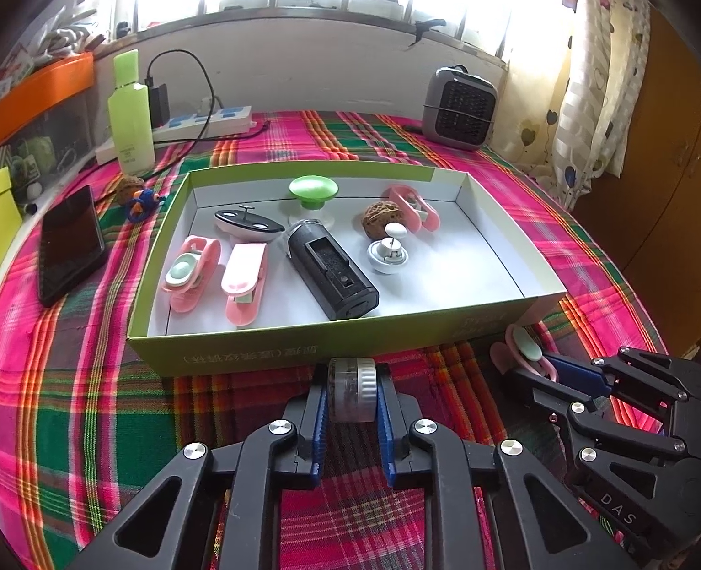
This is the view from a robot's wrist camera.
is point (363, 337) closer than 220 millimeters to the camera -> yes
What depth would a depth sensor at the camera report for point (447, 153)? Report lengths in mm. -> 375
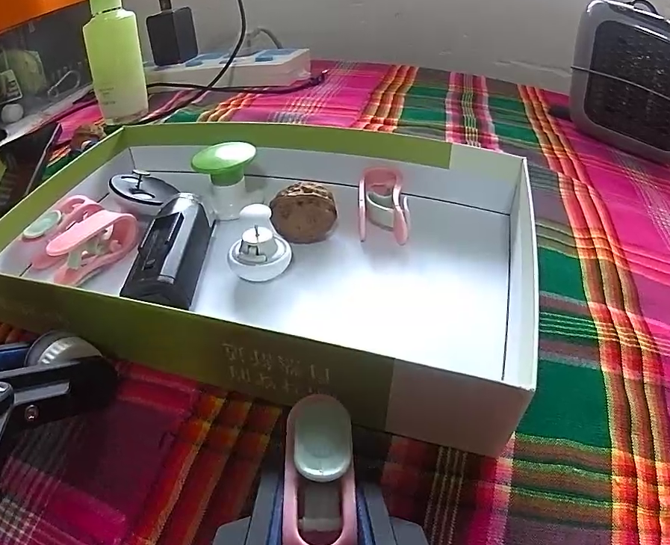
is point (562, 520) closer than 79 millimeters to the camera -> no
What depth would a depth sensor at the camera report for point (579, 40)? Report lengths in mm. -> 324
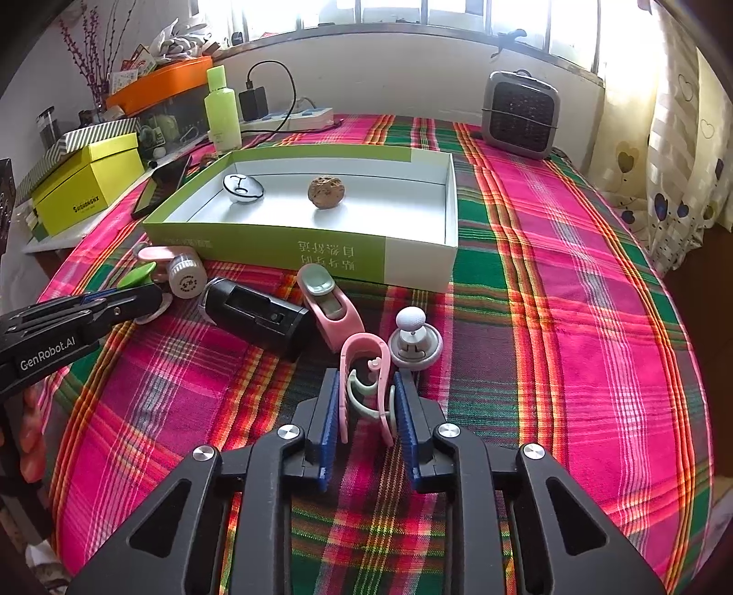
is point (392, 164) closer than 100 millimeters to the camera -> no
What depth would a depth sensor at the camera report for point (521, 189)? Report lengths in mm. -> 257
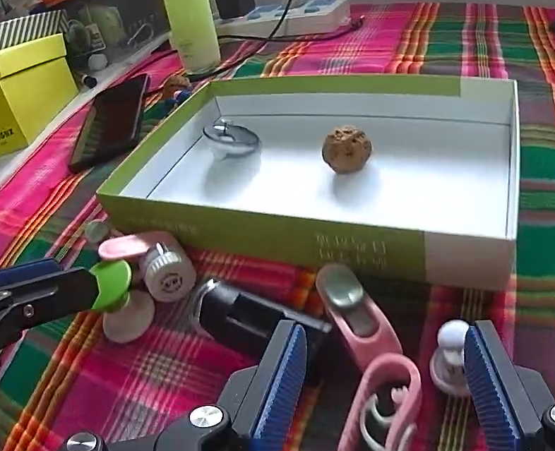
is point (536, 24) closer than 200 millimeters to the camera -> no
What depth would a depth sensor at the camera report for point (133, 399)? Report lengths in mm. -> 190
